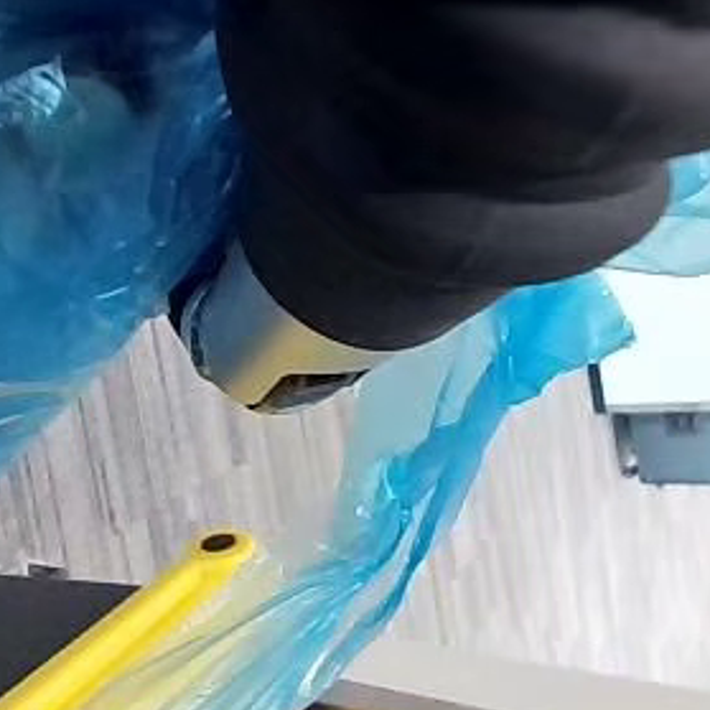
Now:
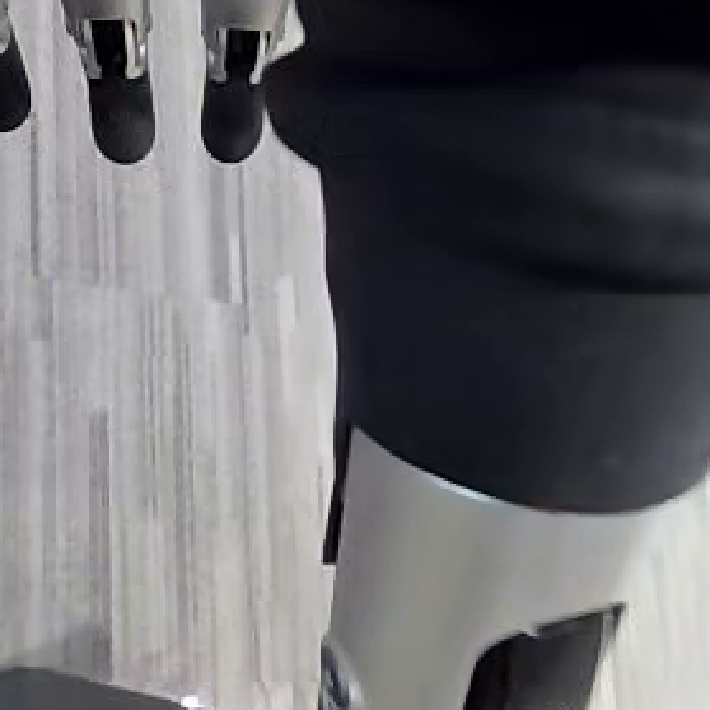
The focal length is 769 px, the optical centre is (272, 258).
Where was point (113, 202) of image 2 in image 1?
out of view
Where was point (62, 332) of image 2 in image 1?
out of view
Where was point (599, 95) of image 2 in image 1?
on the gripper
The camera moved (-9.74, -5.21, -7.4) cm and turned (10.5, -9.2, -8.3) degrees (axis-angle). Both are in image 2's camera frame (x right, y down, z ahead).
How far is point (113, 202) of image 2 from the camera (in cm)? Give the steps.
In image 1: out of view, so can't triangulate
Estimated depth ≈ 77.2 cm
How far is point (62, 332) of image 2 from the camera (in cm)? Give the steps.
In image 1: out of view, so can't triangulate
Estimated depth ≈ 72.1 cm
